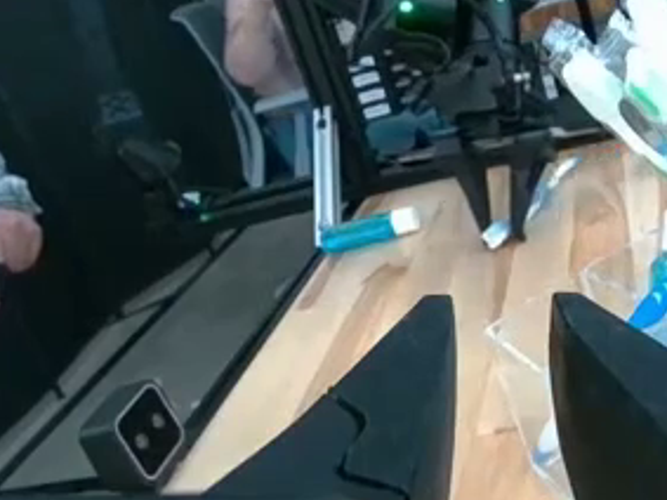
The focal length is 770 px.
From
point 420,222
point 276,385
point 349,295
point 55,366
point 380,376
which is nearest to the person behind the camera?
point 380,376

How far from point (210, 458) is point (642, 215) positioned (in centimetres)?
34.4

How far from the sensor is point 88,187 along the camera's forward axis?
10.839ft

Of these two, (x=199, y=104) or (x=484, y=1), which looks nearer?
(x=484, y=1)

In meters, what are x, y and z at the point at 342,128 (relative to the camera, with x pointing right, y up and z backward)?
(0.012, 0.126, -0.800)

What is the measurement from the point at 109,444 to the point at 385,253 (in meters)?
0.296

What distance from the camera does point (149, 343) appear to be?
2.982 meters

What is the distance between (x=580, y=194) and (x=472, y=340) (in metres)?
0.214

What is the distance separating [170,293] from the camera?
3.428m

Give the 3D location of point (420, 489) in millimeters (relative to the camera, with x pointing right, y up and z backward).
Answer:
(7, -20, -65)

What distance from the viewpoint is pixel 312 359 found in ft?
1.775

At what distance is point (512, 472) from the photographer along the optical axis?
36.3 centimetres

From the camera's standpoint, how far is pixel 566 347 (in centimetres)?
9.4

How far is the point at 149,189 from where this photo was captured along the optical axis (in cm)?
91.2

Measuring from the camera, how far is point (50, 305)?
119.76 inches

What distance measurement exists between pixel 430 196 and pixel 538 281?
249 millimetres

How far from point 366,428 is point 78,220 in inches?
131.00

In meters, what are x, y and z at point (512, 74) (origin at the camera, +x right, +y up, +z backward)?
(0.131, 0.128, -0.548)

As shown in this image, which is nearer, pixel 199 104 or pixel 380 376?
pixel 380 376

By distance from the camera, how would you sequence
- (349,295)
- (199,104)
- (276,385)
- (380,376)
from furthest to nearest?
(199,104), (349,295), (276,385), (380,376)

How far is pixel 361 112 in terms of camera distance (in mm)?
804

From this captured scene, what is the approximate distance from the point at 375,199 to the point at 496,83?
295 millimetres

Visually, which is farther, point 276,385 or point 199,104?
point 199,104
